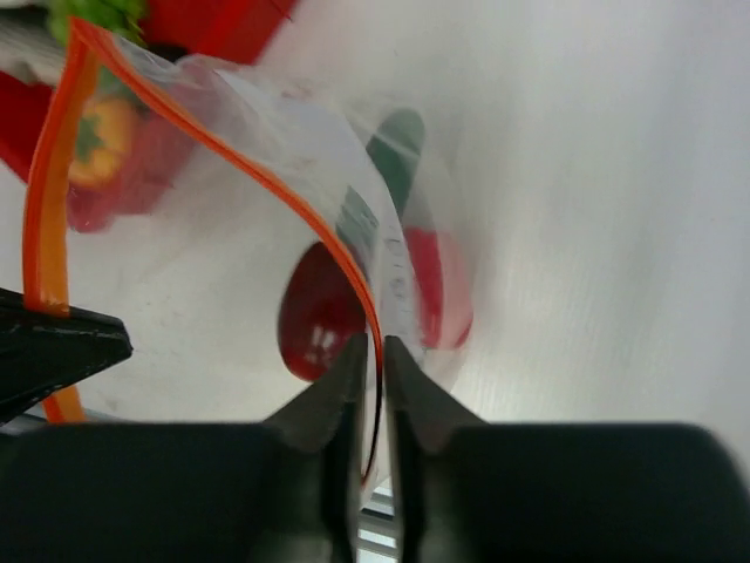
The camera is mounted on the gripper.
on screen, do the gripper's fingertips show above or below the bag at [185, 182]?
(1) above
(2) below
2
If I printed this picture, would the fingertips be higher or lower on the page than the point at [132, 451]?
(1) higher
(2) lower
1
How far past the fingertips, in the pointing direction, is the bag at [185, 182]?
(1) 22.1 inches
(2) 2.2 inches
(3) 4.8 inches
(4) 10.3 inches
4
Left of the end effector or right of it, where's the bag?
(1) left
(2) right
1
